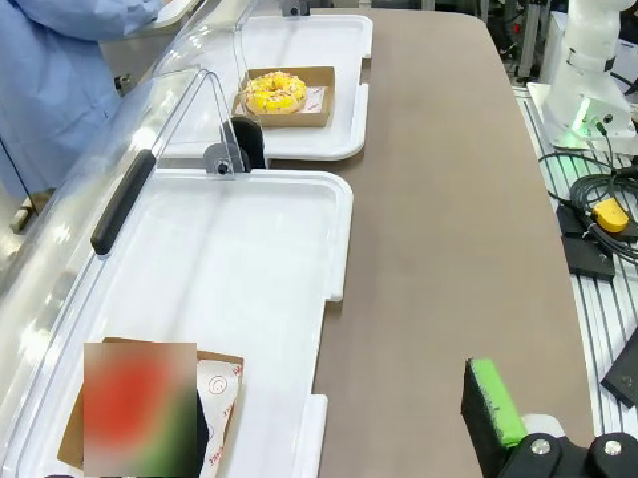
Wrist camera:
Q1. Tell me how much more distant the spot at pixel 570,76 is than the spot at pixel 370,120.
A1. 167mm

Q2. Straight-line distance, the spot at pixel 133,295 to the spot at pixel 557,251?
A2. 491mm

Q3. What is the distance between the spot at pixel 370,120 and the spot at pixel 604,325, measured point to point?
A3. 488mm

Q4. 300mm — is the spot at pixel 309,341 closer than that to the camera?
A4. No

